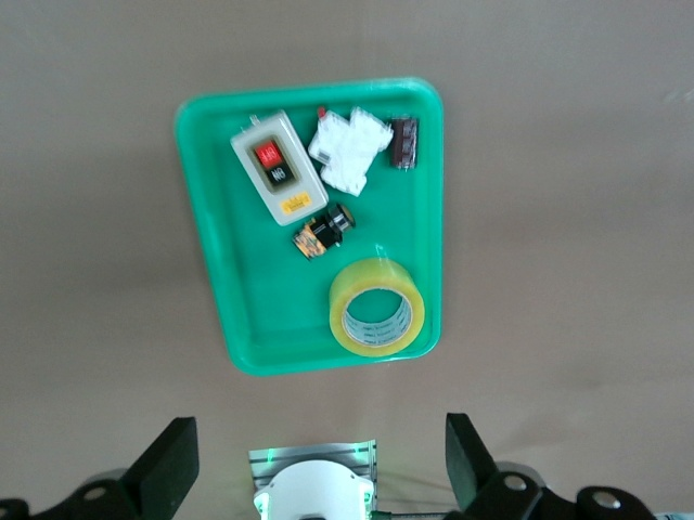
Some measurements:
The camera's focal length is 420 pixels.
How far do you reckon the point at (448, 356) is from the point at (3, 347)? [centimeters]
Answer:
56.6
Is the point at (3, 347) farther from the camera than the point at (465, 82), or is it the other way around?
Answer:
point at (3, 347)
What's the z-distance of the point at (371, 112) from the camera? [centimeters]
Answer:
42.3
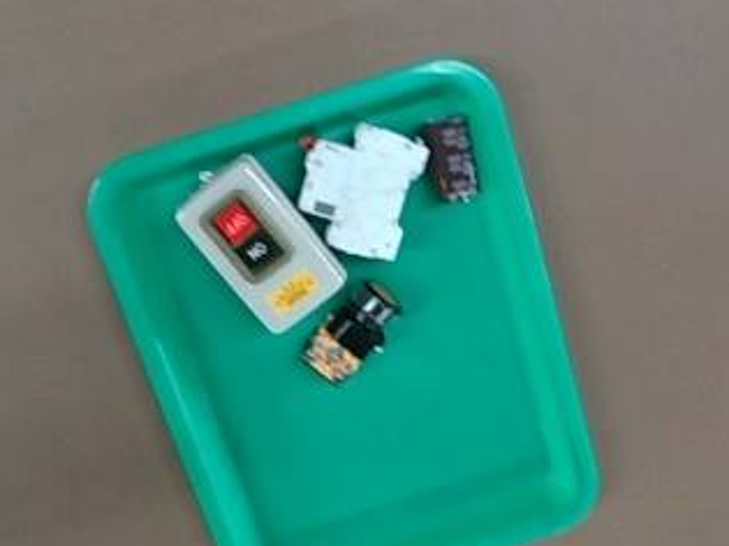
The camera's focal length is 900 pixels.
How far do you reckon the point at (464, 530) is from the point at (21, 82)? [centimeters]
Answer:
41.6
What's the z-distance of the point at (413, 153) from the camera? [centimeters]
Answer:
54.6
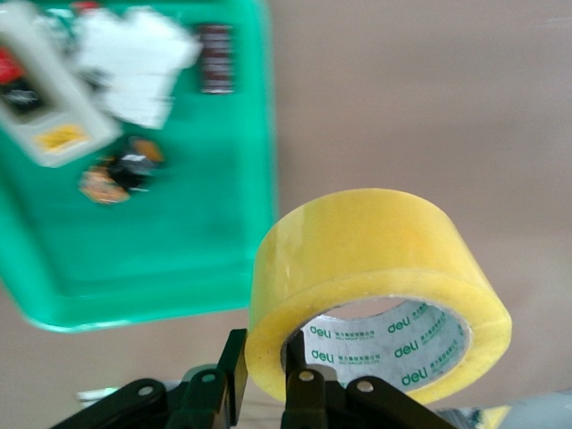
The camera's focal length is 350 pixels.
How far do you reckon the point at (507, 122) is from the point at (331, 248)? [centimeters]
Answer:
35.2
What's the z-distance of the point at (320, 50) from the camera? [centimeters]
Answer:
29.5
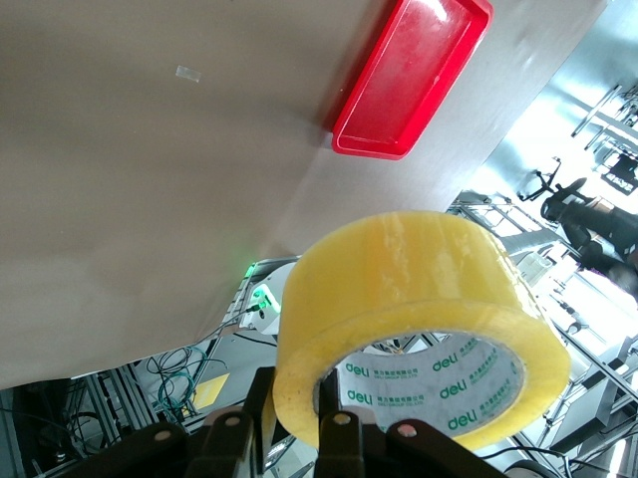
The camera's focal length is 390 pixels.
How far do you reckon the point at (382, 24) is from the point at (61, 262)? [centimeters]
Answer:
61.2
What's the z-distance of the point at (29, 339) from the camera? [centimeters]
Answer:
61.8
